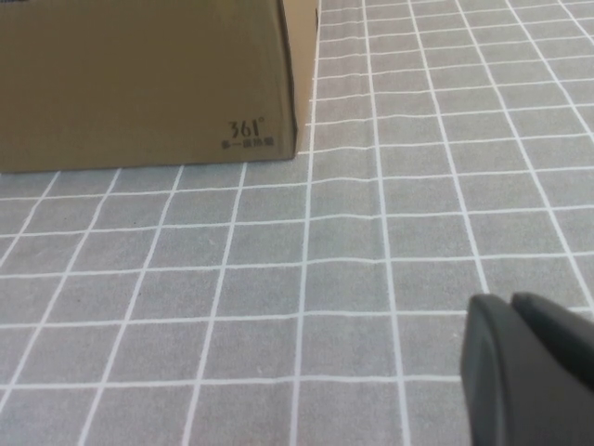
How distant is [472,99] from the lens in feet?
1.460

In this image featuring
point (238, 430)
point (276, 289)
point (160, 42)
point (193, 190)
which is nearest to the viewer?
point (238, 430)

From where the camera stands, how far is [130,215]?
378 millimetres

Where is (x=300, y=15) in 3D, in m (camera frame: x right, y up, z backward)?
(0.008, 0.161, -0.422)

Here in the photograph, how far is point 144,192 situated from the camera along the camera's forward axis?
0.395 metres

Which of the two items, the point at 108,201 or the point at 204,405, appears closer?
the point at 204,405

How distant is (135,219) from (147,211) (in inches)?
0.40

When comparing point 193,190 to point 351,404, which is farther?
point 193,190

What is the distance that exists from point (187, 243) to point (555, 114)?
28.5cm

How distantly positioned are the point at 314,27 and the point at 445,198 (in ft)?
0.884

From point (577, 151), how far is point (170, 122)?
0.279m

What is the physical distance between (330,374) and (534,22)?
44.0cm

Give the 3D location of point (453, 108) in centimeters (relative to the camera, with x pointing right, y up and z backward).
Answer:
(12.8, 9.4, -43.8)

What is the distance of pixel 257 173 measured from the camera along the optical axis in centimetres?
39.9

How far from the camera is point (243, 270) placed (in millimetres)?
325

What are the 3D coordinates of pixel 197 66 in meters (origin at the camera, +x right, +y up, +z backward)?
(-0.059, 0.105, -0.361)

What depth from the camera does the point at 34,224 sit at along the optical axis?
1.250 feet

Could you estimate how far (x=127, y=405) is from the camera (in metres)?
0.266

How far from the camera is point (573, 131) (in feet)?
1.309

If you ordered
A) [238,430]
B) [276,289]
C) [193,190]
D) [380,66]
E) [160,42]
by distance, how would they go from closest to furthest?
1. [238,430]
2. [276,289]
3. [160,42]
4. [193,190]
5. [380,66]

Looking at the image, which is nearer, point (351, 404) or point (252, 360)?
point (351, 404)

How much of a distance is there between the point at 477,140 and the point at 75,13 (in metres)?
0.280

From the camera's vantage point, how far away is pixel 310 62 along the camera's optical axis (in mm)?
486
